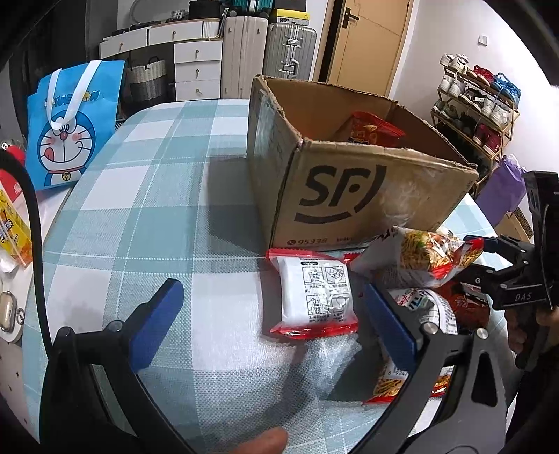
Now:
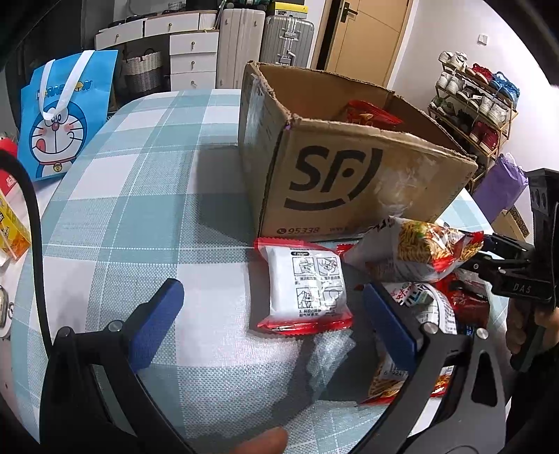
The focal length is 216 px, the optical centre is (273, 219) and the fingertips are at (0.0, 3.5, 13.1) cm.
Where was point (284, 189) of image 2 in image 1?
[295, 205]
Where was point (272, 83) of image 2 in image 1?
[281, 100]
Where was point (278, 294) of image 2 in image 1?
[289, 301]
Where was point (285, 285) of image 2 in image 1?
[296, 293]
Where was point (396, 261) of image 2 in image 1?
[399, 269]
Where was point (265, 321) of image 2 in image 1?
[277, 327]
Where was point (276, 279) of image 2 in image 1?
[287, 288]
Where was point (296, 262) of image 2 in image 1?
[306, 271]
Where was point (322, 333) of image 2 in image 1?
[330, 337]
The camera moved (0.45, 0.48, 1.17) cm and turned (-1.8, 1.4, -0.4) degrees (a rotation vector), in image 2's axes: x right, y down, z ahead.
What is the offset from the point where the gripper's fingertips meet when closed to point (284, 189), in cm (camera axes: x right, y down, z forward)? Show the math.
Match in image 1: (295, 205)
Lens distortion: small
Without the rotation = (295, 205) rotated by (1.8, -1.4, 0.4) degrees = (290, 198)
Disparity in y = 198 - 189 = 9 px, too small to triangulate
Estimated depth ≈ 14.9 cm
Right of the camera = (x - centre x) × depth / focal length = (284 - 273) × 14.9 / 216 = 0.8 cm
Down from the camera = (y - centre y) × depth / focal length = (189 - 219) × 14.9 / 216 = -2.1 cm
Offset = (right, down, depth) - fingertips = (0.8, -2.1, 14.9) - (0.0, 3.5, 13.1) = (0.8, -5.6, 1.8) cm
Between the fingers? no
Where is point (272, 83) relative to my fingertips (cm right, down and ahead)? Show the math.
Match in image 1: (281, 100)
Lens distortion: too large to triangulate
Estimated depth ≈ 25.8 cm
Right of the camera ≈ -0.1 cm
Down from the camera ≈ -19.0 cm
Offset = (right, down, depth) - fingertips = (-0.1, -19.0, 25.8) - (0.0, 3.5, 13.1) = (-0.1, -22.5, 12.7) cm
Between the fingers? no
